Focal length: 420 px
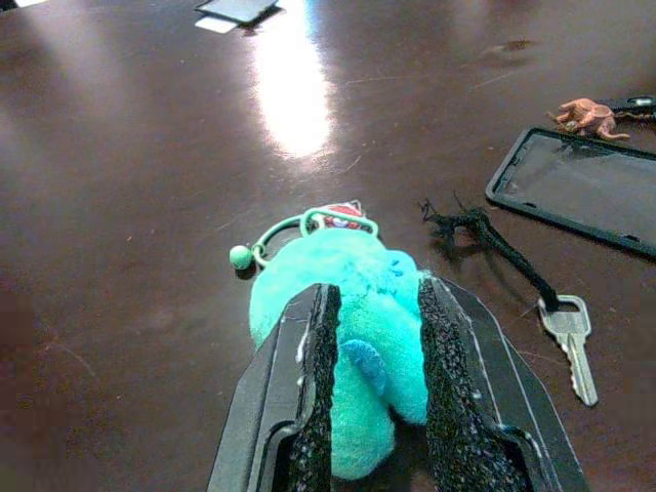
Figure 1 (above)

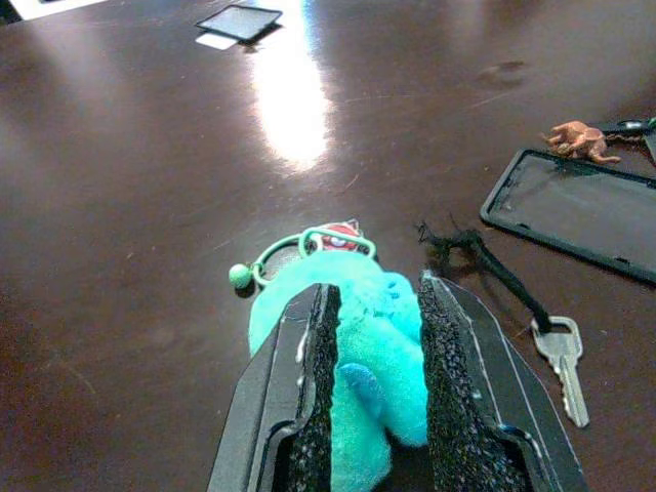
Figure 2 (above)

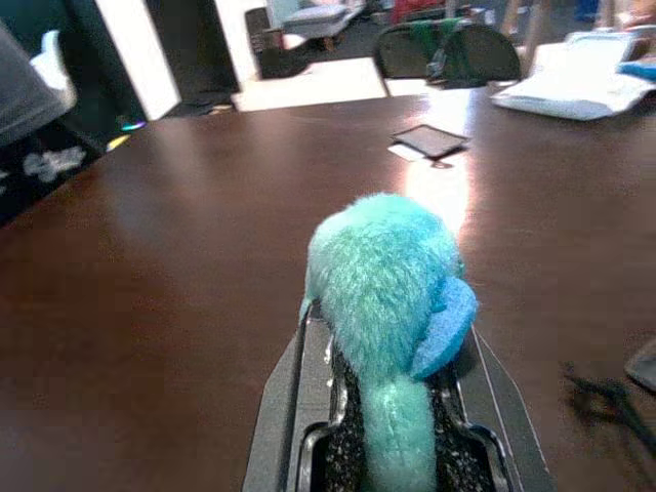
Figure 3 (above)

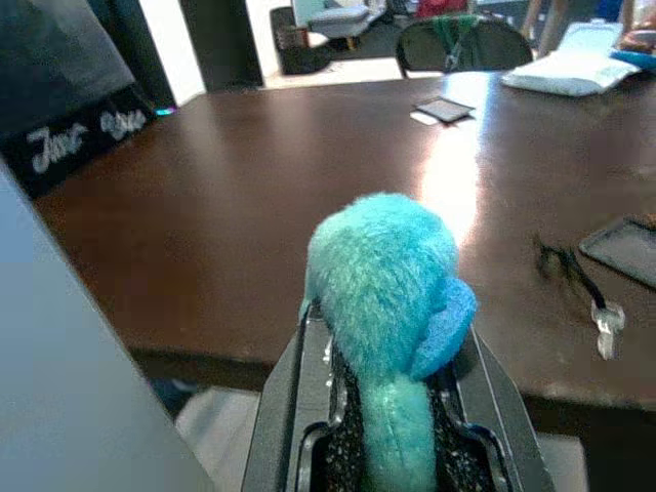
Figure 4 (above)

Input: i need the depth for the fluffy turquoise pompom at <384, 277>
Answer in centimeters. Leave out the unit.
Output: 7
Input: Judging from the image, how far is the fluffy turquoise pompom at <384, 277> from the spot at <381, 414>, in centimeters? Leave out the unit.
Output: 2
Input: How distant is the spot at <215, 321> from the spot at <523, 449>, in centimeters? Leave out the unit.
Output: 30
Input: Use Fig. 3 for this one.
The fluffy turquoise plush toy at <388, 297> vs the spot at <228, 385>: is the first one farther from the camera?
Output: No.
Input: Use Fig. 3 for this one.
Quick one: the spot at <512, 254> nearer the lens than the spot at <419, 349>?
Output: No.
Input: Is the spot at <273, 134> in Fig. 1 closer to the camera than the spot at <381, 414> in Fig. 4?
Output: No.
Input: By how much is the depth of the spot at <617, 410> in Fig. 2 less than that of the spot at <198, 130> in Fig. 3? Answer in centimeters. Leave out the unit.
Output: 58
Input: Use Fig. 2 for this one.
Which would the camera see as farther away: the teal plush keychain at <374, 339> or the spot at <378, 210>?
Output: spot at <378, 210>
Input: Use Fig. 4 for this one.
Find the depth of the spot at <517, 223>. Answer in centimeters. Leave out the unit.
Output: 39
